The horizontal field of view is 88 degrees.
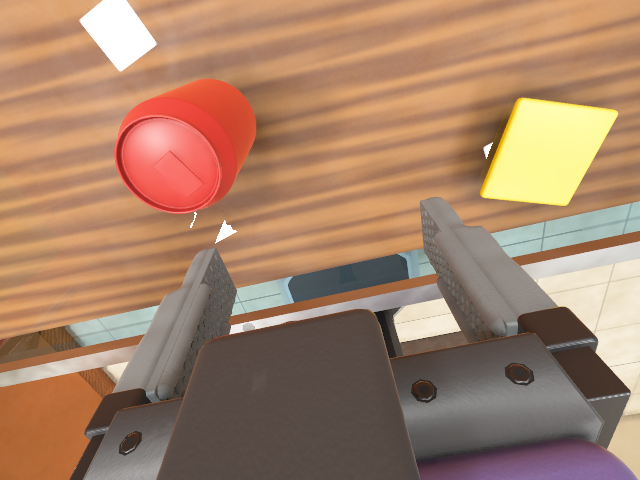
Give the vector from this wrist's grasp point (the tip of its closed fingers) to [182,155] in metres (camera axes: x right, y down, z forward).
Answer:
(-0.074, -0.049, 0.018)

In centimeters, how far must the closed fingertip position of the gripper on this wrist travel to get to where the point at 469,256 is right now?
7.0

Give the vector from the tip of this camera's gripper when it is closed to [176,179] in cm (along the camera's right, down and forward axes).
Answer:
(-8.0, -3.7, 2.4)

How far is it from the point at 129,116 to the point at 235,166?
5.8 cm

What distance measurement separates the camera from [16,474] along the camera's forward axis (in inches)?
45.30

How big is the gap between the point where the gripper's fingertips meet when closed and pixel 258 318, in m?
0.249

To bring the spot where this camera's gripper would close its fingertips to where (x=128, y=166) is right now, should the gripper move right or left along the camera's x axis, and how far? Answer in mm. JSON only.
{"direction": "left", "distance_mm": 104}

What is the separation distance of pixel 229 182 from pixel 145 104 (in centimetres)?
5.7

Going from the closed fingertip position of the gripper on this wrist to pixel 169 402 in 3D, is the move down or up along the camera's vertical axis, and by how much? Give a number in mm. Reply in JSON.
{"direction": "down", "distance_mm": 33}

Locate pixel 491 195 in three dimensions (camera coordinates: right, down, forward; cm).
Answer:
(16.3, -4.2, 31.4)

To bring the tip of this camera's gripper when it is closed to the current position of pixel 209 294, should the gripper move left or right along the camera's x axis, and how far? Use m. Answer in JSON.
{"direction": "left", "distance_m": 0.047}

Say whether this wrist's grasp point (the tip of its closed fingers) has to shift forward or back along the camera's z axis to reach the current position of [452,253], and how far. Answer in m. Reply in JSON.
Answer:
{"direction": "back", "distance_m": 0.047}

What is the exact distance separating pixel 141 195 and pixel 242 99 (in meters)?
0.110

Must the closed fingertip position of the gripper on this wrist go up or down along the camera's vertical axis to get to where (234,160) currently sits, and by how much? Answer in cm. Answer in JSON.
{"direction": "up", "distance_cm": 5.0}

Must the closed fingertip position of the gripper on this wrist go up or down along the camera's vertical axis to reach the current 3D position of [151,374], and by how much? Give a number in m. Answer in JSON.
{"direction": "down", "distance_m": 0.035}

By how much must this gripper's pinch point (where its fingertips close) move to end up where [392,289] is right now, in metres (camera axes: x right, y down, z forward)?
(0.080, 0.051, 0.210)

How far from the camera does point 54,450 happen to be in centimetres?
129.6

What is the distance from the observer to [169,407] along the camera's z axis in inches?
2.91

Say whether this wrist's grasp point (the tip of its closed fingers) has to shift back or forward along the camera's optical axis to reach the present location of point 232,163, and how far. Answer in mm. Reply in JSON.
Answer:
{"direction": "forward", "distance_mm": 31}

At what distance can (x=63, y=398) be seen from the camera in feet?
4.524
